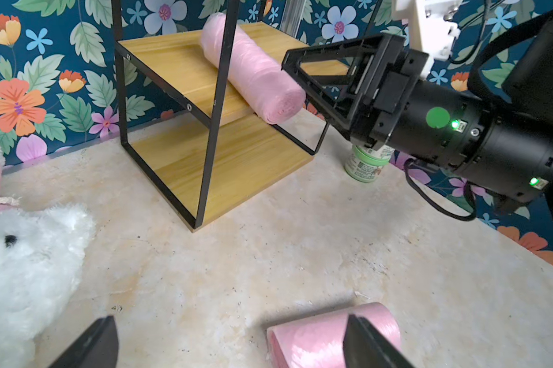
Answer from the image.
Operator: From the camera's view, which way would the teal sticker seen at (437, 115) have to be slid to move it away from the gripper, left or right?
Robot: Right.
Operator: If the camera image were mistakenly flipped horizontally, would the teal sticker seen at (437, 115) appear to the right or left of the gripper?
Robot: Left.
